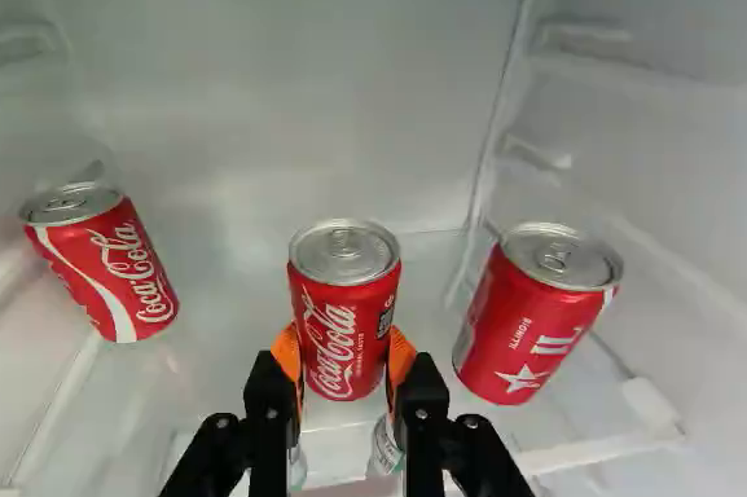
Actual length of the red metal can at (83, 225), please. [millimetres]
112 millimetres.

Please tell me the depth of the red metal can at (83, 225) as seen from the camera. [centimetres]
17.2 centimetres.

